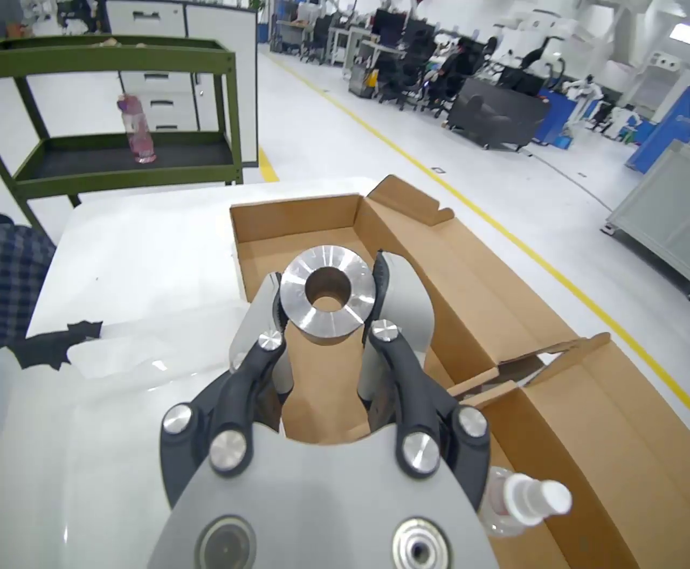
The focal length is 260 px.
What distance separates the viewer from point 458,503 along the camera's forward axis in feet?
0.164

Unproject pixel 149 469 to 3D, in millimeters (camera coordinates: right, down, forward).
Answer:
(-165, 170, 216)

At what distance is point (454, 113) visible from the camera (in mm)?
3132

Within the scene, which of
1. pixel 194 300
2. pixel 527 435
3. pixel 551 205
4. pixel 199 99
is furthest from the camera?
pixel 551 205

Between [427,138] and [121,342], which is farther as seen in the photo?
[427,138]

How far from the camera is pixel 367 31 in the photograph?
3.490m

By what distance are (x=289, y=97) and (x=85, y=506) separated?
12.412ft

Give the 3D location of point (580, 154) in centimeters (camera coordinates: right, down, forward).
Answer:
(411.1, -207.0, 396.3)

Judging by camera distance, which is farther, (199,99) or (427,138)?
(427,138)

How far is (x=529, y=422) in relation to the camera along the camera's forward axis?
22.9 cm

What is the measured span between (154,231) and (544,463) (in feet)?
1.890

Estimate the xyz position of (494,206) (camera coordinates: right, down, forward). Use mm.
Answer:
(1248, -562, 1973)

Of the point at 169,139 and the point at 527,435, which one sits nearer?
the point at 527,435

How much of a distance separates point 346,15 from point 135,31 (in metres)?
4.964

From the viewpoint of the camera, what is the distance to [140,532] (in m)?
0.187

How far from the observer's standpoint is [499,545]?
204mm

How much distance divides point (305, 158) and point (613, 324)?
7.330 feet

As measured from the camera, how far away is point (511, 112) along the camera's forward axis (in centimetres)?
270.7

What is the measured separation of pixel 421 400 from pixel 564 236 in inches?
98.68

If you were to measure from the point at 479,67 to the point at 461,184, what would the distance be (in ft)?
7.030

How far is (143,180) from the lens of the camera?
771 mm

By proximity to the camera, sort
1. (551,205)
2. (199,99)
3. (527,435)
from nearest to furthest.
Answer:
(527,435) → (199,99) → (551,205)

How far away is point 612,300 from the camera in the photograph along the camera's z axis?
1428mm
